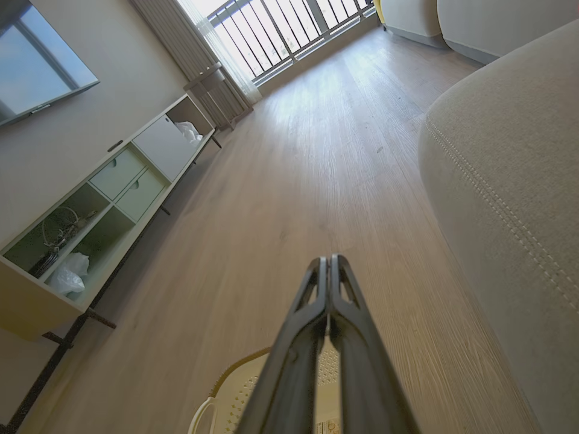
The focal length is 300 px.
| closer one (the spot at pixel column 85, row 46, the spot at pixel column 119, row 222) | spot at pixel column 119, row 222 |
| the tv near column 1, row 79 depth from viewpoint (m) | 1.6 |
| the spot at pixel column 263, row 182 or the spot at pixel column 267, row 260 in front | spot at pixel column 267, row 260 |
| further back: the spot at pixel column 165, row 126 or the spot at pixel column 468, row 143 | spot at pixel column 165, row 126 |
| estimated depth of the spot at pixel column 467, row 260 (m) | 0.3 |
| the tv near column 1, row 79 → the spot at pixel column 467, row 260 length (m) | 2.2 |
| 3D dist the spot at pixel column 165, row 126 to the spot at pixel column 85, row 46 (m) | 0.9 |
